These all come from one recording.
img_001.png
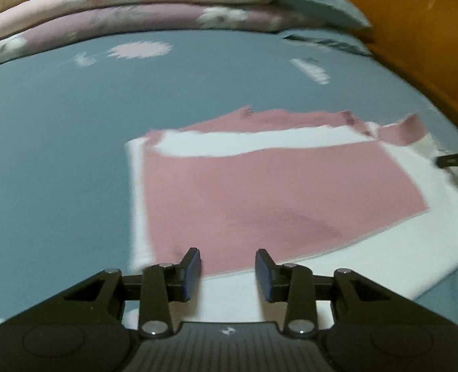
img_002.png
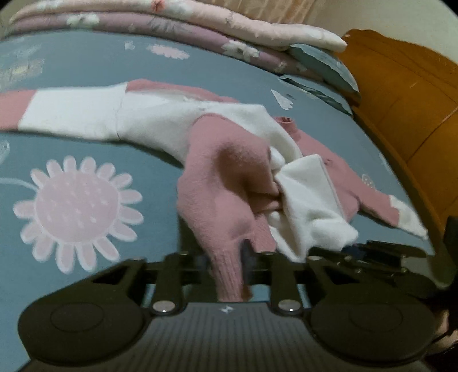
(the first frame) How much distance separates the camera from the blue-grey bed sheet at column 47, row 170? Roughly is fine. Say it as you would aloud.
Twenty-two centimetres
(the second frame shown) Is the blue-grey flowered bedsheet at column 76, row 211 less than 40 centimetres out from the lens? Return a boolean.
True
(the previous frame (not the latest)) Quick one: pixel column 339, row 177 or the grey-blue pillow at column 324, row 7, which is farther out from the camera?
The grey-blue pillow at column 324, row 7
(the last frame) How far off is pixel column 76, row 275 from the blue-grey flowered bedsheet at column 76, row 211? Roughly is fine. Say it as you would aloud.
Seven centimetres
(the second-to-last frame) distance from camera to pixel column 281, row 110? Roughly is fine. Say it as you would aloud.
Thirty-four centimetres
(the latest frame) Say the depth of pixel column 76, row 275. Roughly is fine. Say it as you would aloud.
Fourteen centimetres
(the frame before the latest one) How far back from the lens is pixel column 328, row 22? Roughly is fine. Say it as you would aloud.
Seventy-eight centimetres
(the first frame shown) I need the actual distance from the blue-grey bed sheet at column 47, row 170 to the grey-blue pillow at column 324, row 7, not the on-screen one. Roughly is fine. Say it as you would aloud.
Ninety-five centimetres
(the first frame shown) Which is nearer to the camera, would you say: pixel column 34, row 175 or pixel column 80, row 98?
Pixel column 34, row 175
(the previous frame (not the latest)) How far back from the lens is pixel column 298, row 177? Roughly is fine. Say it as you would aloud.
Twenty-four centimetres
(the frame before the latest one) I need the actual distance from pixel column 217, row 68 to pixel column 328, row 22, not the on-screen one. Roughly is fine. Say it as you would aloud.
Sixty-eight centimetres
